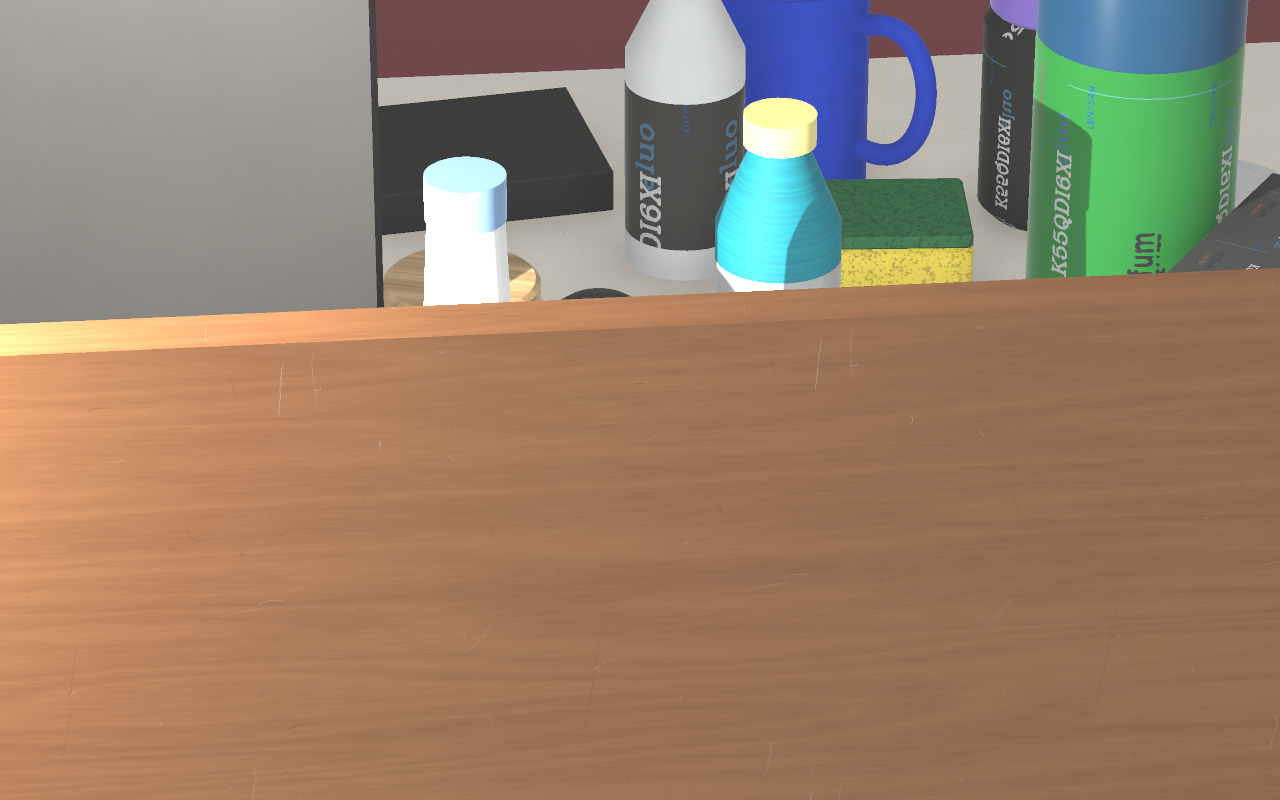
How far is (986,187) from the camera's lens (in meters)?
2.214

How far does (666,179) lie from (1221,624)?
0.692 meters

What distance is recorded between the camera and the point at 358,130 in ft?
5.735

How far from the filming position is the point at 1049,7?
2009 millimetres

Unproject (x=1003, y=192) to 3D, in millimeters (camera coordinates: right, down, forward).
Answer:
(166, -95, 2204)

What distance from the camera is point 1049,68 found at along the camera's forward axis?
202.0 cm

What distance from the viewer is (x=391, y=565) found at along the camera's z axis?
145.7 cm

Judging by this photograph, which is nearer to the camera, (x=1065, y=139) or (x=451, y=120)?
(x=1065, y=139)

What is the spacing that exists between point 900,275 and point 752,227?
190 mm

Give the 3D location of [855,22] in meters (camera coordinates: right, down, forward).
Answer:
(0.098, -0.171, 2.191)

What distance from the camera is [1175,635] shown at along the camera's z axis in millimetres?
1497

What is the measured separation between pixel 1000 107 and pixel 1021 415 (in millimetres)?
747

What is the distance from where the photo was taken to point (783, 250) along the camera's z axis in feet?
6.406

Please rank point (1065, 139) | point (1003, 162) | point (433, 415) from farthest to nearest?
point (1003, 162) > point (1065, 139) > point (433, 415)

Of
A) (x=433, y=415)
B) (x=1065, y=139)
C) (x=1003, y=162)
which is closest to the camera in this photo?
(x=433, y=415)

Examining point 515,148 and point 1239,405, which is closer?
point 1239,405

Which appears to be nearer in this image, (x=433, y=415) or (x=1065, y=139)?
(x=433, y=415)

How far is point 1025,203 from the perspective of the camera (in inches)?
86.61

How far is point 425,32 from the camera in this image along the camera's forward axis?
4.139 metres

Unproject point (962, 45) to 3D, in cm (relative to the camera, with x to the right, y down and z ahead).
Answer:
(27.5, -30.2, 411.6)

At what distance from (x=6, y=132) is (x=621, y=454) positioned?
0.426m

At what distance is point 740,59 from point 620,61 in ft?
6.424

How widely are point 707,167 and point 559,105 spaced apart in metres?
0.159
